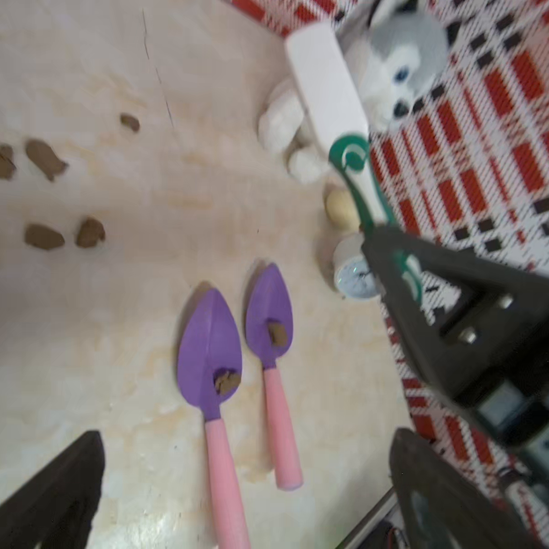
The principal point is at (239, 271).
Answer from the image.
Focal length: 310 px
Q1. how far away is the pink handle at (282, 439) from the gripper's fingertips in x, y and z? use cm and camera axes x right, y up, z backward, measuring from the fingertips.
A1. (3.5, -9.9, -19.9)

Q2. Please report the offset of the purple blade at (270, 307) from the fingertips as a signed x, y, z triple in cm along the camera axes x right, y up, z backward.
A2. (2.8, 1.1, -25.9)

